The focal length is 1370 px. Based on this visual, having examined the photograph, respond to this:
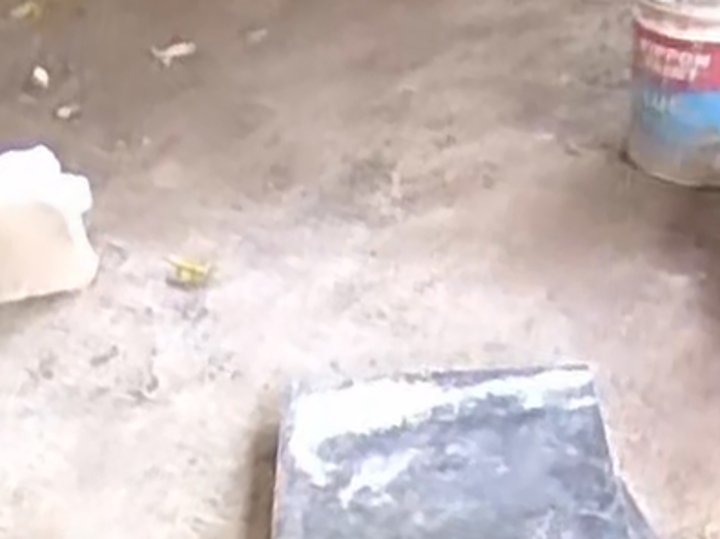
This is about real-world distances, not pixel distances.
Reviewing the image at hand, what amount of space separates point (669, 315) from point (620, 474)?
19.9cm

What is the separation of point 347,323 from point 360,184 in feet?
0.76

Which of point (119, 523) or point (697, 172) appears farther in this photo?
point (697, 172)

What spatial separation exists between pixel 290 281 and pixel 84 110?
0.43 metres

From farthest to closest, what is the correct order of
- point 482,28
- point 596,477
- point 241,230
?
point 482,28, point 241,230, point 596,477

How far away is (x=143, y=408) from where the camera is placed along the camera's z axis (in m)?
1.11

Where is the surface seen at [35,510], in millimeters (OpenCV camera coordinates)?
(-235, 176, 1020)

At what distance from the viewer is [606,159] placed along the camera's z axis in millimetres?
1355

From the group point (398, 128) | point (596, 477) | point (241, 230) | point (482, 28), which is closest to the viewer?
point (596, 477)

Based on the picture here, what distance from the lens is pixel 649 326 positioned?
113.5 centimetres

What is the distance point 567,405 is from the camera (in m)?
1.04

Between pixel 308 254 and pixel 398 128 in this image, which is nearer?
pixel 308 254

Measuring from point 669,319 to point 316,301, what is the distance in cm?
30.4

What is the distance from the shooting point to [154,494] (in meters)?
1.02

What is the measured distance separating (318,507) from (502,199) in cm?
48.4

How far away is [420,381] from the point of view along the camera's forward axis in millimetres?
1071

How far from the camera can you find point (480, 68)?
1593mm

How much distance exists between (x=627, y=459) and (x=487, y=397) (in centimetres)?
11.6

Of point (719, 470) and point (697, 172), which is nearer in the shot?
point (719, 470)

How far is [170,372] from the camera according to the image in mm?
1146

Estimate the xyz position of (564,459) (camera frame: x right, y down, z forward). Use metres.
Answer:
(0.148, 0.139, 0.988)

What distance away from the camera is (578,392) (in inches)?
41.66

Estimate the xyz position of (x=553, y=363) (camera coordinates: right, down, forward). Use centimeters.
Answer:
(15.5, 7.6, 109.7)
